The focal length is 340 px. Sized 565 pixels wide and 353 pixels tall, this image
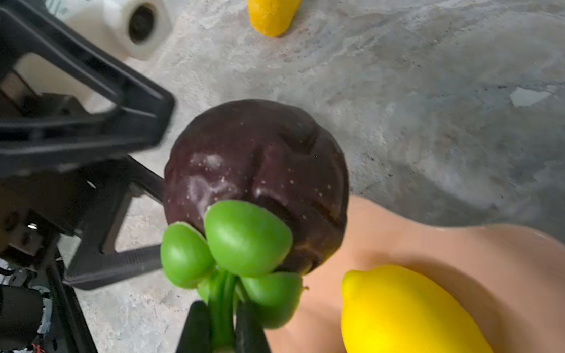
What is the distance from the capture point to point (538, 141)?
261 mm

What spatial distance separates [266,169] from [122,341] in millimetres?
343

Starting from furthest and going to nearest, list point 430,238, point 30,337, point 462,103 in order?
point 30,337 → point 462,103 → point 430,238

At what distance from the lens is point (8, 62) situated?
0.09 meters

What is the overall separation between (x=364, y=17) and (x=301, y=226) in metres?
0.31

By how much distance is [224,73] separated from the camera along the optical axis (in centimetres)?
41.8

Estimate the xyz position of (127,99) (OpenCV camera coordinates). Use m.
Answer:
(-0.040, -0.019, 0.082)

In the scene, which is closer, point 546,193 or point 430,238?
point 430,238

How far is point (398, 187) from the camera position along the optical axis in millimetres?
289

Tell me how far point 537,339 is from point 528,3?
229 mm

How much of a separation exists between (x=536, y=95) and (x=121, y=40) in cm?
28.0

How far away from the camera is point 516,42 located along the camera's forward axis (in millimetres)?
286

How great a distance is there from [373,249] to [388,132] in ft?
0.35

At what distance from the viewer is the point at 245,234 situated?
0.09 metres

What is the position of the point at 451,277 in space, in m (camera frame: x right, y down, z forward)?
(0.092, 0.051, 0.224)

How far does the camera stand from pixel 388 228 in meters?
0.23

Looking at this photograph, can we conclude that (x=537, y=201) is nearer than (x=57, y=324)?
Yes

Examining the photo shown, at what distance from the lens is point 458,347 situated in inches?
7.18

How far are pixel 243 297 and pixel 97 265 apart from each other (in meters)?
0.10

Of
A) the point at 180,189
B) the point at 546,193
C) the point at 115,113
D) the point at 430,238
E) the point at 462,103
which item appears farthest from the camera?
the point at 462,103

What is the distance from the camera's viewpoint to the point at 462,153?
277 millimetres

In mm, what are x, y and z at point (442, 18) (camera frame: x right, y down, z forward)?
(138, -133, 316)

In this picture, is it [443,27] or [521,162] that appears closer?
[521,162]
